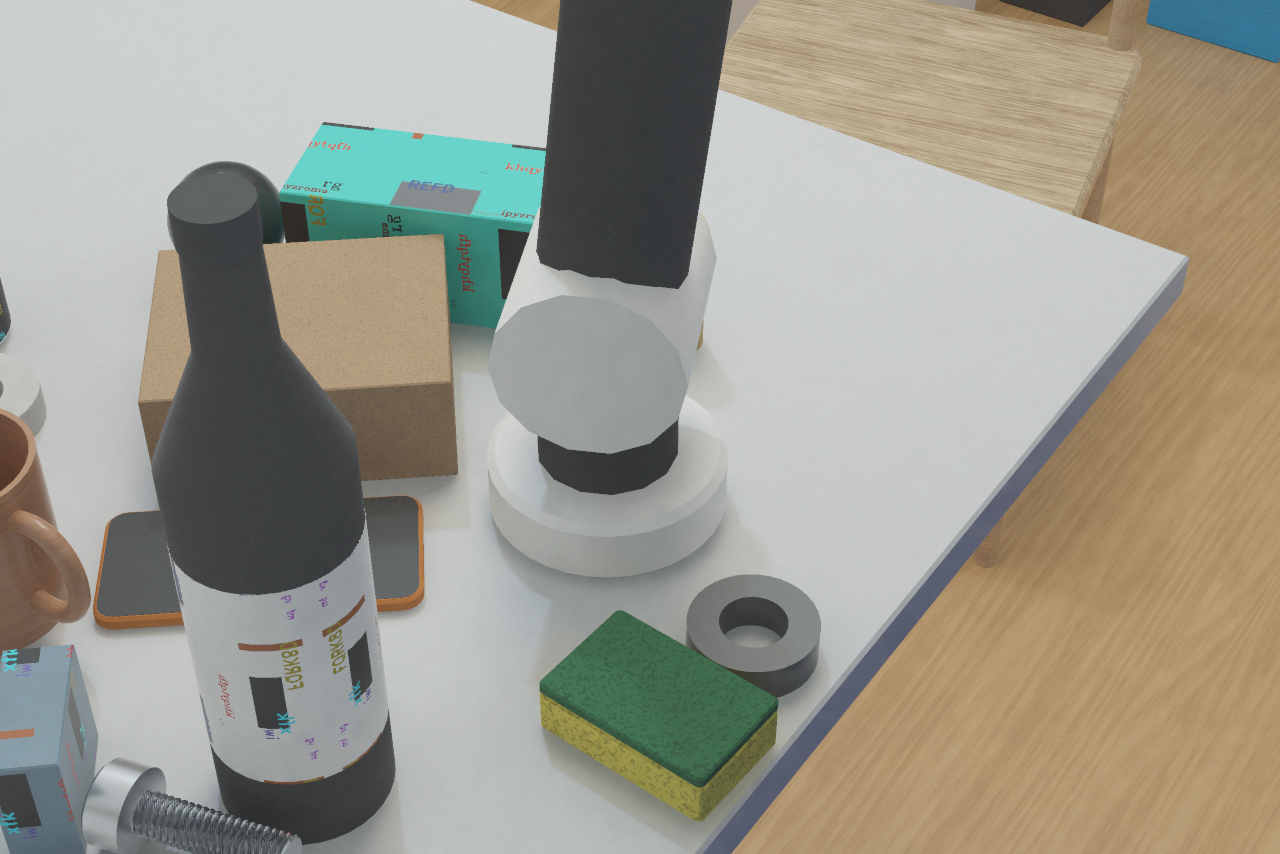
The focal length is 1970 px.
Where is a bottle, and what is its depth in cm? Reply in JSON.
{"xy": [268, 543], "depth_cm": 71.6}
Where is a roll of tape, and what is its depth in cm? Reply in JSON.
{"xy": [761, 610], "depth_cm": 91.9}
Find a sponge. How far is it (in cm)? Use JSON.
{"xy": [659, 714], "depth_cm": 84.6}
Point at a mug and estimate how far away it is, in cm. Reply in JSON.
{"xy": [32, 547], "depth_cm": 89.1}
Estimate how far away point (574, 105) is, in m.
0.813
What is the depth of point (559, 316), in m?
0.858
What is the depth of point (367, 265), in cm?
103.7
